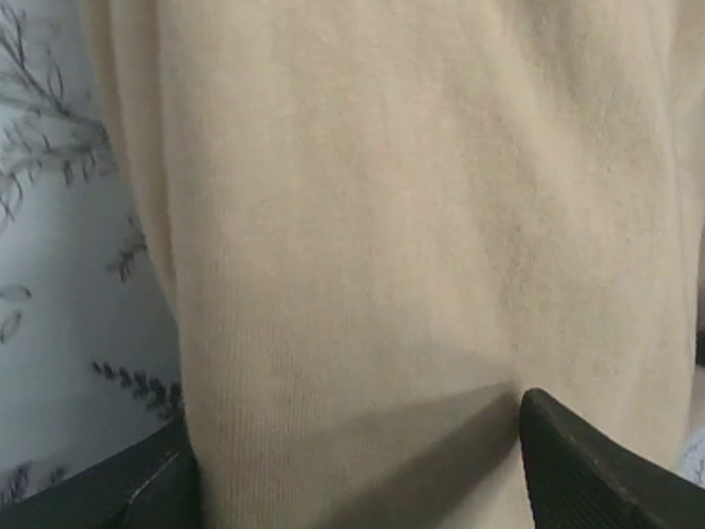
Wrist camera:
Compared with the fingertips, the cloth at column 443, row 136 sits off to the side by 1 cm to the right.
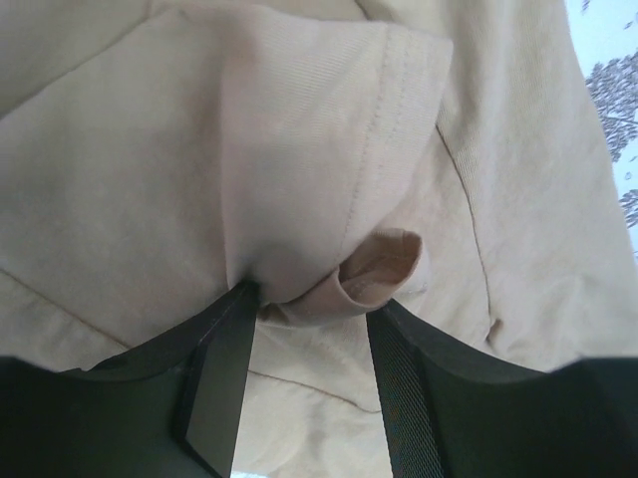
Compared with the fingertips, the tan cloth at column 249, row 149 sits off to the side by 2 cm to the left.
